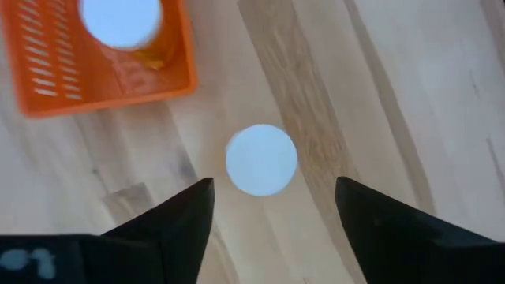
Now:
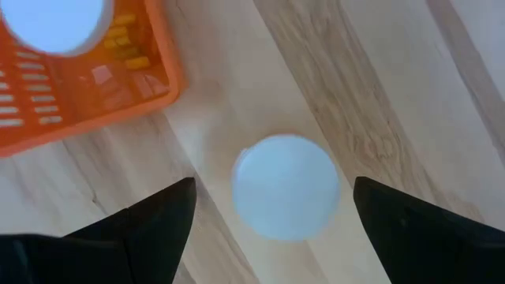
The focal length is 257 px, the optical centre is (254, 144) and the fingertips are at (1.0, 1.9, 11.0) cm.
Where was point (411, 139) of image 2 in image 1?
[349, 148]
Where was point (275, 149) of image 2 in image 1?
[258, 136]
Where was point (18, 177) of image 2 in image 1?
[25, 143]
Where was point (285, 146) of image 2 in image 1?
[265, 134]
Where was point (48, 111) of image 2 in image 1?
[73, 90]
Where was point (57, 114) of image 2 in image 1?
[78, 94]
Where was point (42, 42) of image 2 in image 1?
[105, 34]
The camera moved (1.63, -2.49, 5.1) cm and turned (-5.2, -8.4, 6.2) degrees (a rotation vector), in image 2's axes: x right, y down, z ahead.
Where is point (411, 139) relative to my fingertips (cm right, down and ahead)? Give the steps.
Same point in image 1: (349, 148)
Lens distortion: small
With the camera's turn undone = (349, 148) rotated by (5.2, 8.4, -6.2) degrees = (394, 111)
Disparity in y = 111 - 139 = -28 px
Pixels from centre = 111 - 144 = -33 px
Depth = (focal length * move down - pixels from centre * move ahead) / disparity = (257 * (-2.49) - (-33) * 5.1) / (-28) = (-639.93 - (-168.3)) / (-28) = -471.63 / (-28) = 16.8 cm
Right of the camera ~ 10.4 cm
Down from the camera ~ -0.3 cm
From the fingertips = (right, down, depth) - fingertips = (10.4, -0.3, 16.8) - (1.0, 1.9, 11.0) = (9.4, -2.2, 5.8) cm
Would the fingertips close on that exact spot? no
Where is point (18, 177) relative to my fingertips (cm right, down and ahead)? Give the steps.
Same point in image 1: (25, 143)
Lens distortion: small
With the camera's turn undone = (25, 143) rotated by (5.2, 8.4, -6.2) degrees = (85, 141)
Disparity in x = 85 - 18 = 67 px
Pixels from centre = 85 - 254 = -169 px
Depth = (focal length * move right - pixels from centre * move ahead) / disparity = (257 * 1.63 - (-169) * 5.1) / 67 = (418.91 - (-861.9)) / 67 = 1280.81 / 67 = 19.1 cm
Right of the camera ~ -17.8 cm
Down from the camera ~ 2.5 cm
From the fingertips = (right, down, depth) - fingertips = (-17.8, 2.5, 19.1) - (1.0, 1.9, 11.0) = (-18.8, 0.6, 8.1) cm
Would the fingertips close on that exact spot? no
